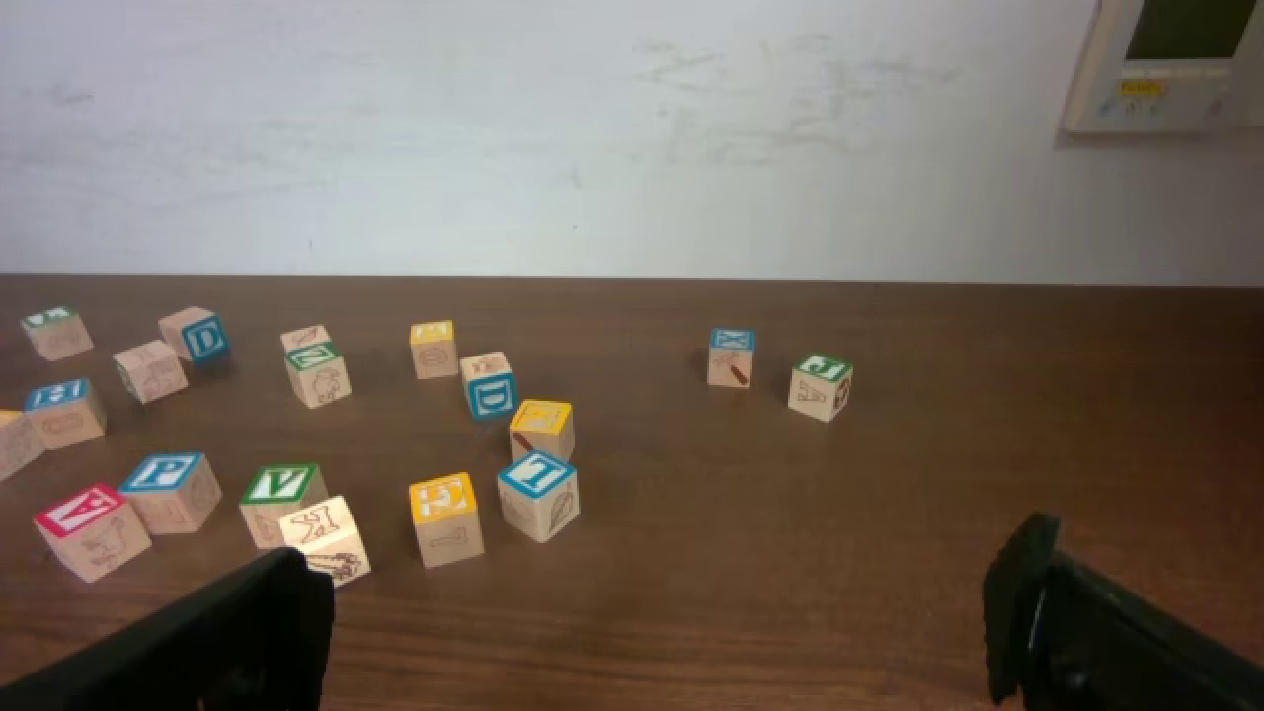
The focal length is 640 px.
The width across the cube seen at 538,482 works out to 4.6 cm.
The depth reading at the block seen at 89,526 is 30.8 cm.
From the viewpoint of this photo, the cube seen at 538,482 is 32.9 cm away.
